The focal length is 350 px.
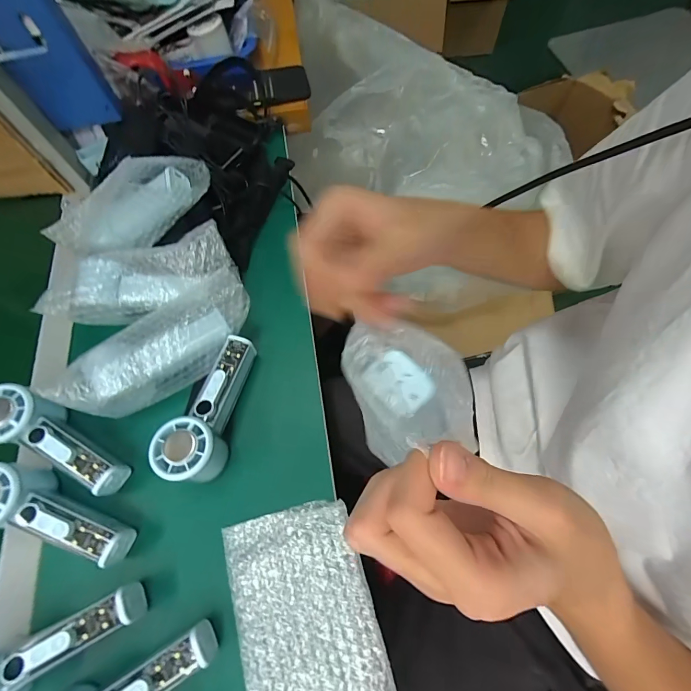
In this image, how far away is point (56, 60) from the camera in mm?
412

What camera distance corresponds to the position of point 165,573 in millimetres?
357

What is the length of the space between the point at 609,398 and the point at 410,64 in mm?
624

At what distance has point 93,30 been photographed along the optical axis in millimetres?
427

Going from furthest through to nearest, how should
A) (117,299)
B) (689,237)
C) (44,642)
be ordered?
1. (117,299)
2. (44,642)
3. (689,237)

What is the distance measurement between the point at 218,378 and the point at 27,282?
0.79 meters

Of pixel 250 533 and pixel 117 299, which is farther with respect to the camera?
pixel 117 299

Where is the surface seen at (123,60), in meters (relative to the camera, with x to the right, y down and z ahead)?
(-0.309, -0.396, 0.484)

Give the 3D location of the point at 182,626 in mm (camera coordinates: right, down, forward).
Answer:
(-156, 269, 333)

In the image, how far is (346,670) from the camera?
30.1cm

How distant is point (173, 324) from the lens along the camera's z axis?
0.36m

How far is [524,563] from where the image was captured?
13.6cm

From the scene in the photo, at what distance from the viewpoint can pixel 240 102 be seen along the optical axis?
52.8 centimetres

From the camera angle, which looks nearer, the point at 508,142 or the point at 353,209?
the point at 353,209

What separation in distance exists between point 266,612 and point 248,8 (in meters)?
0.82

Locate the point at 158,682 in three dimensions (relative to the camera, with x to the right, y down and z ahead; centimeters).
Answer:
(-14.9, 26.8, 27.7)

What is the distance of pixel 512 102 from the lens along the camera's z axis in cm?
62.3

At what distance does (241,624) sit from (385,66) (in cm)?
77.7

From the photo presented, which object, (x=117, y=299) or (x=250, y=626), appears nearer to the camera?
(x=250, y=626)

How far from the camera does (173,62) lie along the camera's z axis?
55.9 cm

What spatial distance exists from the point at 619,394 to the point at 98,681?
0.49 meters

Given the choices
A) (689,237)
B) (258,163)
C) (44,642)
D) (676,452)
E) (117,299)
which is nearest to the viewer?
(689,237)

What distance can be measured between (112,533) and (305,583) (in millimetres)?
184
